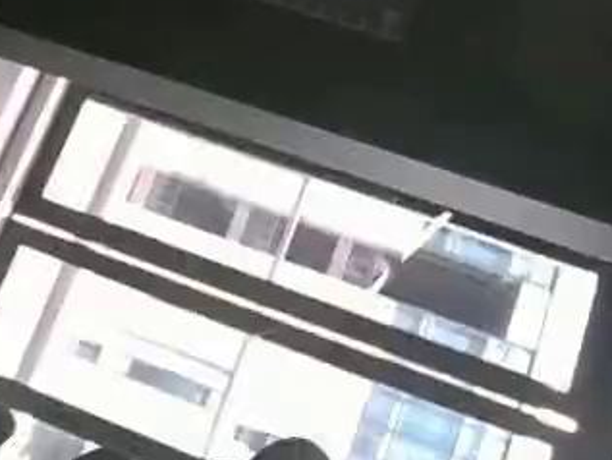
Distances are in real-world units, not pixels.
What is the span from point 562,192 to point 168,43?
0.587 feet

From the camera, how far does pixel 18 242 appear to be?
124.26 inches

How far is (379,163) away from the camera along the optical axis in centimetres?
39.0

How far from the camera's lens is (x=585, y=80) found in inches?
15.53

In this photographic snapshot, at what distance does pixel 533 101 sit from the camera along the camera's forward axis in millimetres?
389

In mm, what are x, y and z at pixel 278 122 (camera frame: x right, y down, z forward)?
(-14, -48, 381)

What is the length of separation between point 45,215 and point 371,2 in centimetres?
301.0

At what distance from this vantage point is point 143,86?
387 millimetres

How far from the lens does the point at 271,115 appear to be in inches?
14.86

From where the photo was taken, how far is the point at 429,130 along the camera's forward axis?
38.0 cm

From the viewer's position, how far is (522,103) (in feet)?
1.274

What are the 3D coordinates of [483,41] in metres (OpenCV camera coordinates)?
(0.074, -0.082, 0.395)

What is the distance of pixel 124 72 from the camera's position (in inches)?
14.91

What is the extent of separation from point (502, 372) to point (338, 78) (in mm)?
2917

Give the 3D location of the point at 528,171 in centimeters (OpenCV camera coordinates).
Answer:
(8.9, -2.4, 38.0)
